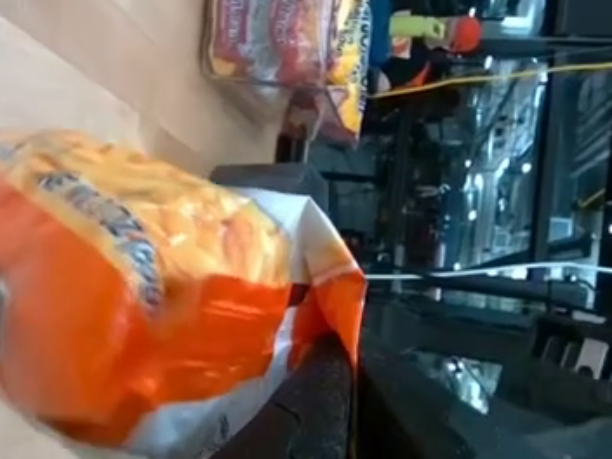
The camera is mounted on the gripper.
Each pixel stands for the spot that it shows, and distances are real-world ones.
[INFO] line length the point at (585, 367) to the point at (445, 167): 3382 millimetres
[INFO] the point at (336, 289) range from camera: 101 millimetres
[INFO] real distance the point at (466, 110) to the point at (148, 352): 3650 millimetres
[INFO] the point at (520, 183)–the point at (259, 376) distance: 3557 millimetres
[INFO] depth reading for the point at (445, 167): 3528 millimetres
[INFO] the point at (466, 110) distance from lens: 3511 millimetres
[INFO] nearer of the point at (520, 183) and the point at (585, 367): The point at (585, 367)
[INFO] depth to the point at (148, 352): 84 millimetres
